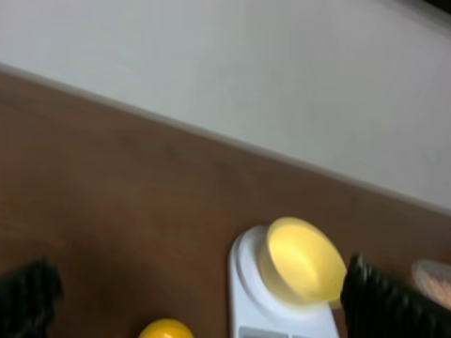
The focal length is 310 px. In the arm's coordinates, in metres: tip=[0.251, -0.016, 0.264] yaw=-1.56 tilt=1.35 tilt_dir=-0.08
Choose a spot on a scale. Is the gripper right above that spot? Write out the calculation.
Scale: at (264, 318)
Spot straight below the gripper: below the picture
Gap right in the picture ≈ 0.180 m
Gap up in the picture ≈ 0.119 m
Picture right, in the arm's axes = (cos(yaw), sin(yaw)) = (cos(-1.56), sin(-1.56)) = (0.011, -1.000)
Picture up, in the arm's axes = (-sin(yaw), cos(yaw)) = (1.000, 0.011)
Move = gap right × picture right + gap up × picture up = 0.180 × (0.011, -1.000) + 0.119 × (1.000, 0.011) = (0.121, -0.179) m
Goal = tip + move = (0.251, -0.016) + (0.121, -0.179) = (0.372, -0.195) m
Distance to move = √(0.121² + (-0.179)²) = 0.216 m
Lined up (within 0.02 m)? 0.216 ≥ 0.02, so no
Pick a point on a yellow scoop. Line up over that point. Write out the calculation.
Yellow scoop: at (302, 266)
Spot straight below the gripper: below the picture
Gap right in the picture ≈ 0.239 m
Gap up in the picture ≈ 0.192 m
Picture right, in the arm's axes = (cos(yaw), sin(yaw)) = (cos(-1.56), sin(-1.56)) = (0.011, -1.000)
Picture up, in the arm's axes = (-sin(yaw), cos(yaw)) = (1.000, 0.011)
Move = gap right × picture right + gap up × picture up = 0.239 × (0.011, -1.000) + 0.192 × (1.000, 0.011) = (0.195, -0.237) m
Goal = tip + move = (0.251, -0.016) + (0.195, -0.237) = (0.446, -0.253) m
Distance to move = √(0.195² + (-0.237)²) = 0.307 m
Already lined up (within 0.02 m)? 0.307 ≥ 0.02, so no
